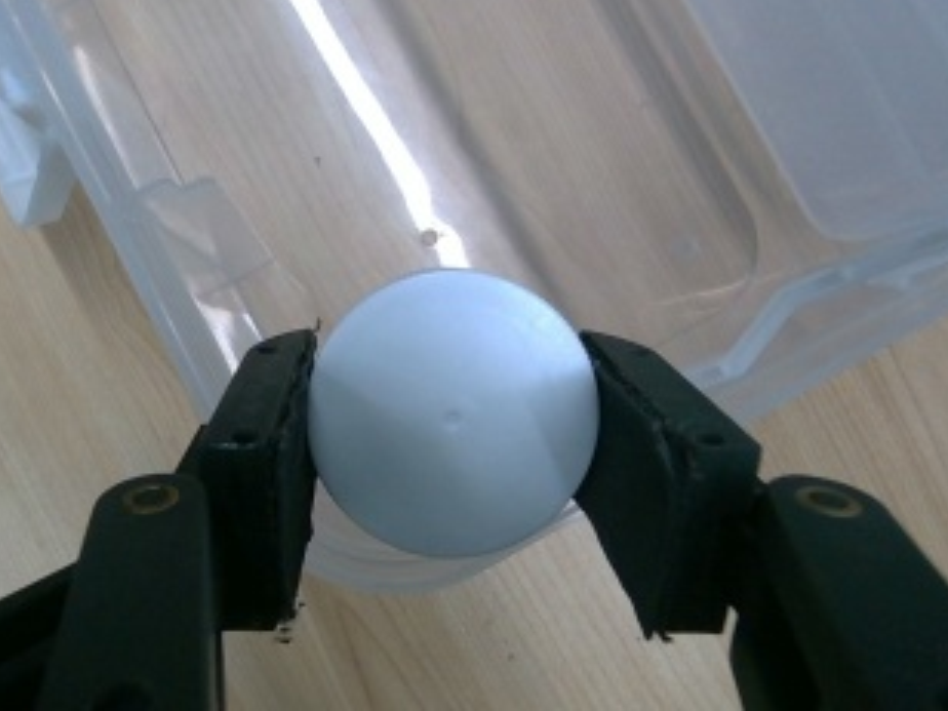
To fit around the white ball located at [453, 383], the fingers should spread 3.8 centimeters.
